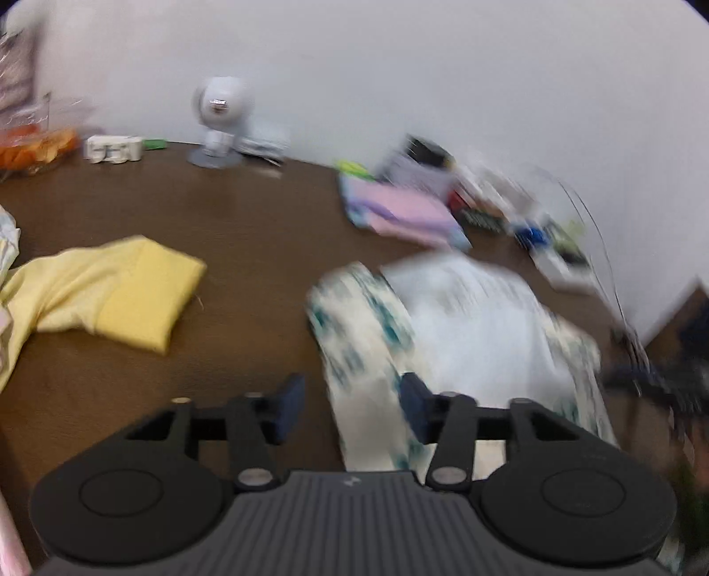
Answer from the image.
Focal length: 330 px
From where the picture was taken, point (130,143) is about 35 cm away.
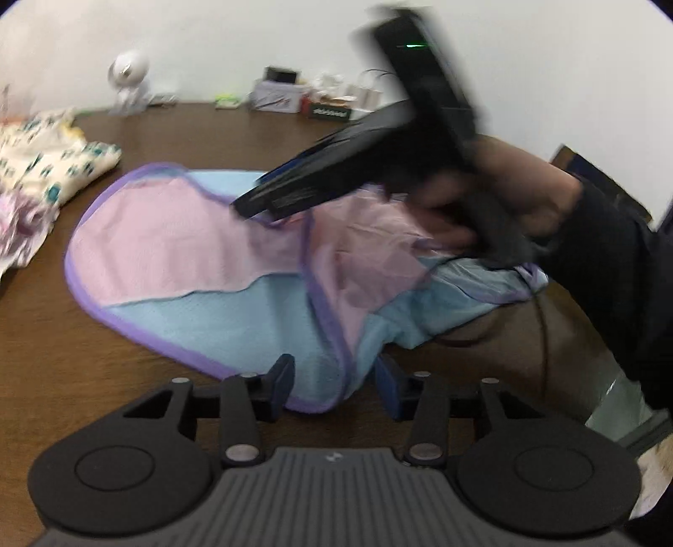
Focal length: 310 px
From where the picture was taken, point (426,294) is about 26 cm away.
